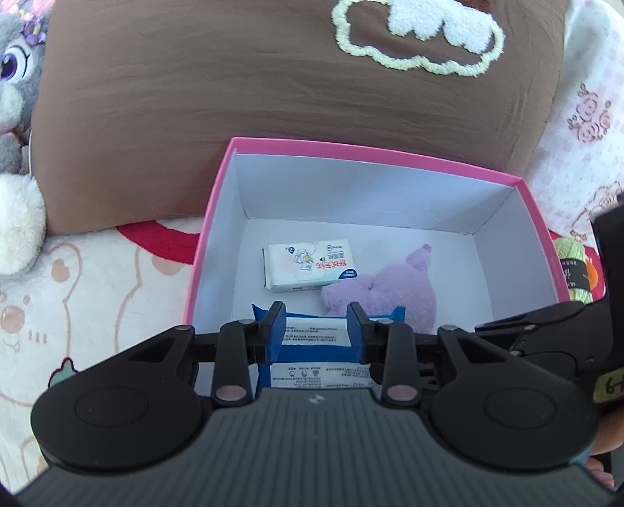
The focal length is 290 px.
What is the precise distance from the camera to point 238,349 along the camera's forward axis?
82 millimetres

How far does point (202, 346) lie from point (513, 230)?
0.297 m

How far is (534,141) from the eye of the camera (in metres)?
0.247

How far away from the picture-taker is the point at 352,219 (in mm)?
306

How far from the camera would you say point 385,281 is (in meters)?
0.241

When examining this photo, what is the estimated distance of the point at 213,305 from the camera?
18.7 cm

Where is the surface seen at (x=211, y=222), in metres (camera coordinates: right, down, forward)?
(-0.066, -0.011, 0.179)

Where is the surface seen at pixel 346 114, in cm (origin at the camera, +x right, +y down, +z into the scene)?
(2.6, -10.2, 22.0)

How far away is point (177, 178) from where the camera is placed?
23.9cm

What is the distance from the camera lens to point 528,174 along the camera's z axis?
0.309 metres

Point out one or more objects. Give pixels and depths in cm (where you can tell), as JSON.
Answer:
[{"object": "blue wipes pack", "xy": [314, 339]}, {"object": "pink box", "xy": [351, 150], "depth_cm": 22.4}, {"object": "white tissue pack", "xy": [308, 267], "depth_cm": 25.8}, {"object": "purple plush toy", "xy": [398, 289], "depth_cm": 23.6}, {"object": "big brown pillow", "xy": [195, 98], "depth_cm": 20.2}, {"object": "patterned blanket", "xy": [78, 281], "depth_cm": 23.3}]

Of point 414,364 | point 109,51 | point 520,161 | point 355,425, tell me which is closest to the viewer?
point 355,425

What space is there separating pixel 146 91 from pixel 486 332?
322 mm

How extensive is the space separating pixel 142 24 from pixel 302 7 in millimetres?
143

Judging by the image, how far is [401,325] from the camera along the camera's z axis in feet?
0.327

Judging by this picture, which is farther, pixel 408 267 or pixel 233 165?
pixel 408 267

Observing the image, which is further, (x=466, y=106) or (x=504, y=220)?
(x=504, y=220)

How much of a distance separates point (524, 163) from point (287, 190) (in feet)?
0.892
